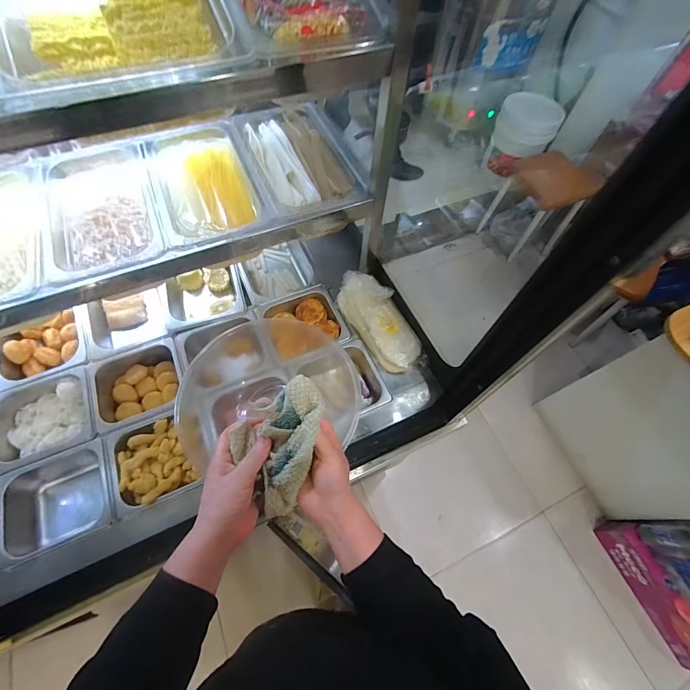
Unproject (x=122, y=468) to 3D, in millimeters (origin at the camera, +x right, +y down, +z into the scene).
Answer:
(-394, 218, 607)

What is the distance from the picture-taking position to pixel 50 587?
53.9cm

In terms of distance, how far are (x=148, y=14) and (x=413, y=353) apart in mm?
617

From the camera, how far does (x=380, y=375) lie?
714 mm

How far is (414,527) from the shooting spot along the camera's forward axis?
126.0 cm

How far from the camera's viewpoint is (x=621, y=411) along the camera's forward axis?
45.30 inches

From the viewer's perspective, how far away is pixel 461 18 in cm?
169.0

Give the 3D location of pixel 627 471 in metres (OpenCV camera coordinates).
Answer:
(0.978, 0.439, 1.189)

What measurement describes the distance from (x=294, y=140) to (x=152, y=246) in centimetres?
36.6

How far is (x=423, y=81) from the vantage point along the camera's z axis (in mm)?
1968

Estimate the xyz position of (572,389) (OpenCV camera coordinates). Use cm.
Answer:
(89.1, 17.3, 134.5)

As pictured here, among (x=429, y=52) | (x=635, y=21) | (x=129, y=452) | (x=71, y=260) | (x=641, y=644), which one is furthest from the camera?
(x=429, y=52)

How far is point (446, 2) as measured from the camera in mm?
1678

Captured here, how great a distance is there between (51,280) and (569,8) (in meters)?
2.365

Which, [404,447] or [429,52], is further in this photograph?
[429,52]

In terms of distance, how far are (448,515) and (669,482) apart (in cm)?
67.9

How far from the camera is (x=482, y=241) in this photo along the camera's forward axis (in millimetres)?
1926

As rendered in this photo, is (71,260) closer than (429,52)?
Yes

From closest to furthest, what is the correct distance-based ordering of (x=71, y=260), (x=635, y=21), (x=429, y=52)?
1. (x=71, y=260)
2. (x=635, y=21)
3. (x=429, y=52)

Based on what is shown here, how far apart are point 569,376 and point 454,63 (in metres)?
1.751

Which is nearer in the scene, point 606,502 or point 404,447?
point 404,447

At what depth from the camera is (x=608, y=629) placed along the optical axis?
45.29 inches

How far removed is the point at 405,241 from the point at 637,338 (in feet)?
4.091
